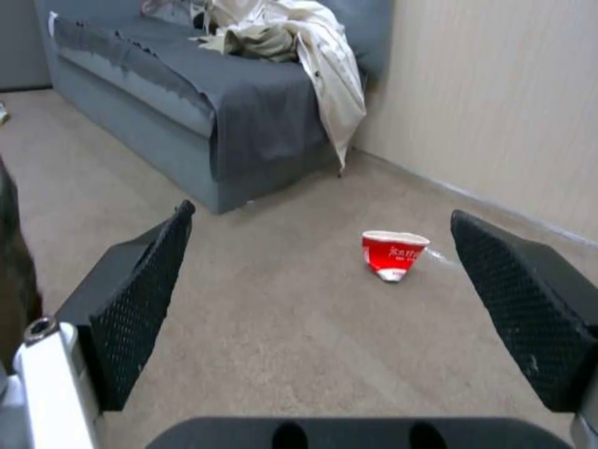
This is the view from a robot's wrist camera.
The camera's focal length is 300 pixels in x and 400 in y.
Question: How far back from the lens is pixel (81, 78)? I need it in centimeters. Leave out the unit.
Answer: 128.1

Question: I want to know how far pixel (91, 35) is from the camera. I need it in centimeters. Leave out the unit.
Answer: 105.5

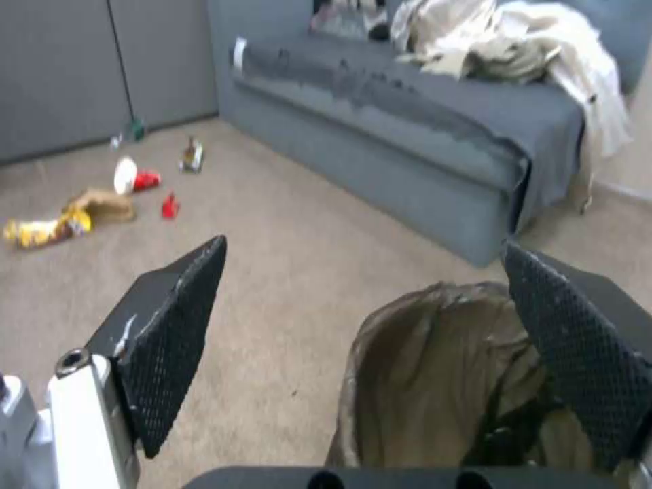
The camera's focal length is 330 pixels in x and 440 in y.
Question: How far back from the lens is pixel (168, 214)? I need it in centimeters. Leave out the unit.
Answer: 101.2

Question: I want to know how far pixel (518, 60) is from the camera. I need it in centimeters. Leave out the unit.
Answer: 92.4

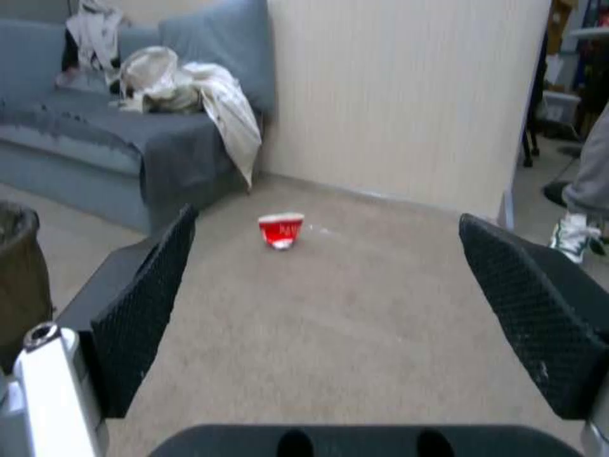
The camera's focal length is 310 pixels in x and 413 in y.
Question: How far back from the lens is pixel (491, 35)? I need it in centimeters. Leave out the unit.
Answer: 117.7

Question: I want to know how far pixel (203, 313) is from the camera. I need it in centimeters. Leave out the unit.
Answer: 79.7

